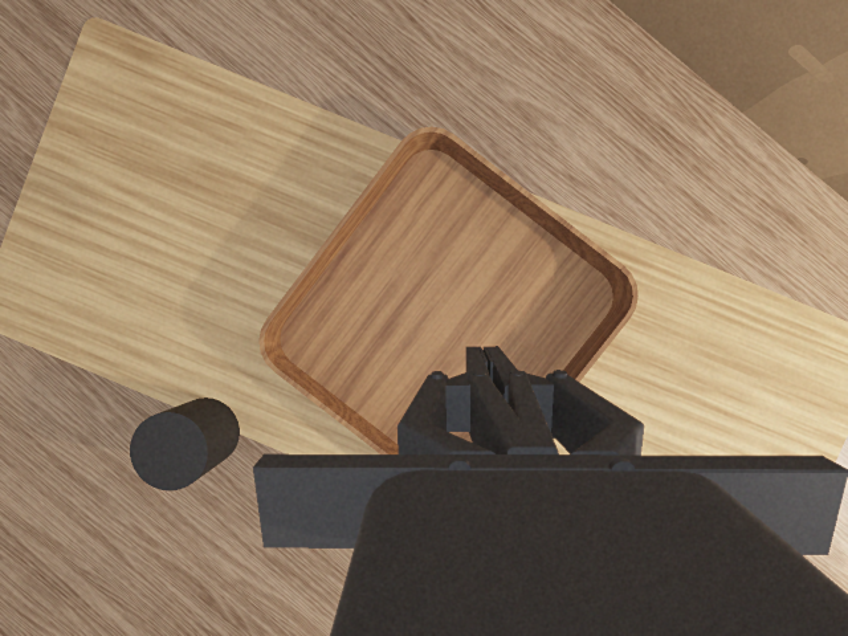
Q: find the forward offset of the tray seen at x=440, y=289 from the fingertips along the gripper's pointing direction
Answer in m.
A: It's 0.112 metres.
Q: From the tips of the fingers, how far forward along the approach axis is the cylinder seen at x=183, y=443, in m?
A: About 0.052 metres along the axis.
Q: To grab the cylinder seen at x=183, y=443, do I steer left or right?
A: The answer is left.
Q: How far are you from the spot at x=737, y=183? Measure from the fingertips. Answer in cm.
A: The gap is 27.6 centimetres.
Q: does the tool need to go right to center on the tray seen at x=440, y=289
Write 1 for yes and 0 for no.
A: 0
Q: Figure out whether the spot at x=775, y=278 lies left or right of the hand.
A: Right, I think.
